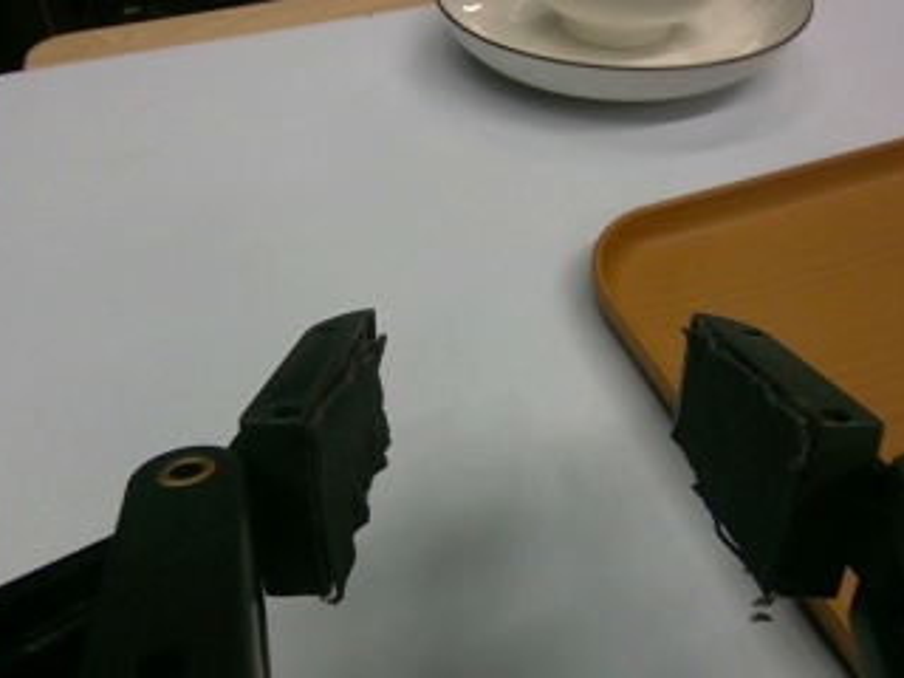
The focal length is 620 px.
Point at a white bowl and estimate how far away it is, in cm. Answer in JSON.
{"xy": [730, 35], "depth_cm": 30.7}
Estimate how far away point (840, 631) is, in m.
0.12
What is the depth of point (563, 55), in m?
0.30
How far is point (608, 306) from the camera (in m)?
0.19
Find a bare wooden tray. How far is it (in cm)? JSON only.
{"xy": [888, 252], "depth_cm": 21.4}
